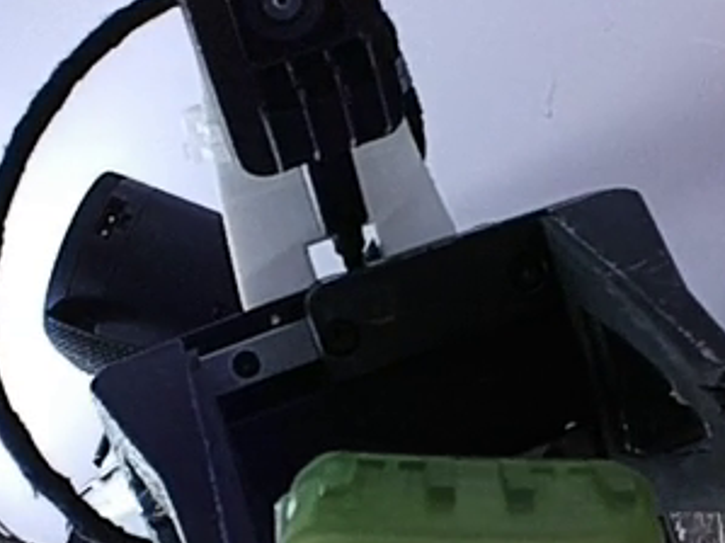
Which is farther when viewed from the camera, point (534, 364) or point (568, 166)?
point (568, 166)

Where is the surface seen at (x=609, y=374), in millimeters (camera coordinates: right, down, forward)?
(49, 20, 159)

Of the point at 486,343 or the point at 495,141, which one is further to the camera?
the point at 495,141

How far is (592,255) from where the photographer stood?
142 millimetres

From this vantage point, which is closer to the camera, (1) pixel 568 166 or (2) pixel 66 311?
(2) pixel 66 311

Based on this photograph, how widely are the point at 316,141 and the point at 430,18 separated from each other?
508 mm

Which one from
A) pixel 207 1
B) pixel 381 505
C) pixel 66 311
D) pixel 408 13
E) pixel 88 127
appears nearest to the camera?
pixel 381 505

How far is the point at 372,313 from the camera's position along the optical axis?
0.168m

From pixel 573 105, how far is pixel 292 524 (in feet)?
2.042

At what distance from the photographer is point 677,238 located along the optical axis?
2.203 feet

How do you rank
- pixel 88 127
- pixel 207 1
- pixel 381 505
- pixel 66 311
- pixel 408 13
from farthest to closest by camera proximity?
pixel 88 127, pixel 408 13, pixel 66 311, pixel 207 1, pixel 381 505

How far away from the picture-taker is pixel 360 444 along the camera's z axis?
17.2 centimetres

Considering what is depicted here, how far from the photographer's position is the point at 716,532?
576 mm

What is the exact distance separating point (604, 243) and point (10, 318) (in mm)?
726

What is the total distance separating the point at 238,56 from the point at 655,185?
567 mm

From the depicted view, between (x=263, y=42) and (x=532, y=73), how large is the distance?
52.3 centimetres

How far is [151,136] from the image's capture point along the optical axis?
2.267ft

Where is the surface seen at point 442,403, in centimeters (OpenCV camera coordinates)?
(1.7, 2.8, 17.4)

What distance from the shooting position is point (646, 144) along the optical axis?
0.651 meters

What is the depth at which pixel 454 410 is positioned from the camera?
0.571 feet

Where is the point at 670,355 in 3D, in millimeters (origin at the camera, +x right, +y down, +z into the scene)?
(45, 12, 115)

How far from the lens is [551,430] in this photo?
0.175 meters

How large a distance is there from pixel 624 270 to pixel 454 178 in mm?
551
